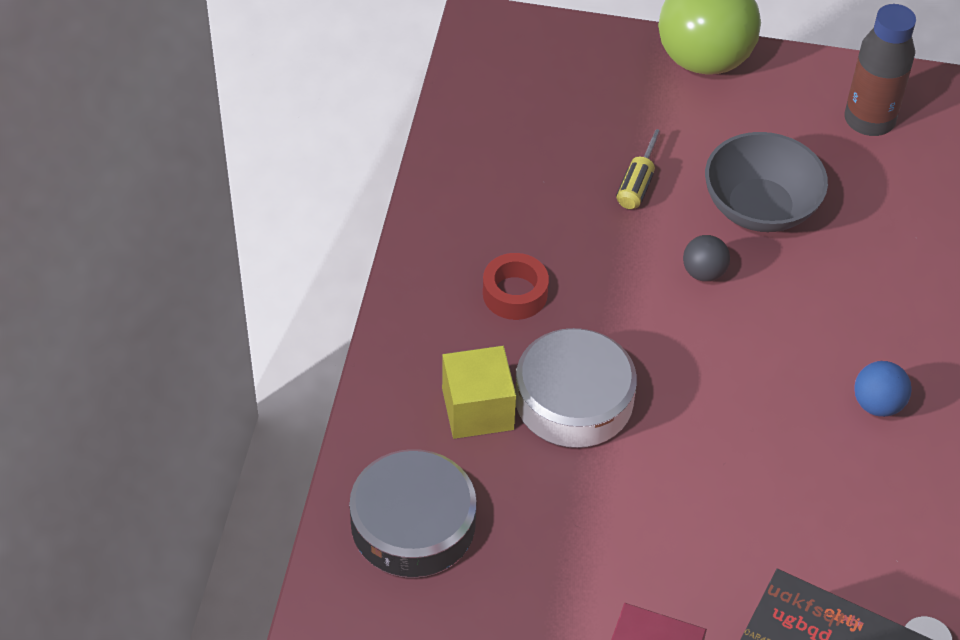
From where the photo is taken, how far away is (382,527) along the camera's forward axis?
4.194 feet

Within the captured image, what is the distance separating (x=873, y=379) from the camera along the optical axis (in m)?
1.358

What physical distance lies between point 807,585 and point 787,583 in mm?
13

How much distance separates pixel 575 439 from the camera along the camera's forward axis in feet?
4.425

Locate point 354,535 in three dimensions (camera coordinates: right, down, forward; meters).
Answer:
(-0.084, 0.145, 1.297)

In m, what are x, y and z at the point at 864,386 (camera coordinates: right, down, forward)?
(0.271, 0.047, 1.362)

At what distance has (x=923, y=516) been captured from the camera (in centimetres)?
133.3

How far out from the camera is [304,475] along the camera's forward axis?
2192 millimetres

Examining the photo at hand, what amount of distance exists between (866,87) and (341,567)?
0.569 meters

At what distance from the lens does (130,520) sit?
174.1 cm

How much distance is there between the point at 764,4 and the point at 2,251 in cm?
160.0

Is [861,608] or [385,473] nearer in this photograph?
[861,608]

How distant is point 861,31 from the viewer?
2.647 m

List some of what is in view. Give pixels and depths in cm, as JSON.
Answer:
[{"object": "bowl", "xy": [765, 181], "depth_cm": 151.2}]

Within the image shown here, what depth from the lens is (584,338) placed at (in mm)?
1377

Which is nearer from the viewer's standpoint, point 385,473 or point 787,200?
point 385,473

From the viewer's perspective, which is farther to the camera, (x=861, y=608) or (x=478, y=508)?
(x=478, y=508)

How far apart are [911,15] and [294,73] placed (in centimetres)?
124.6
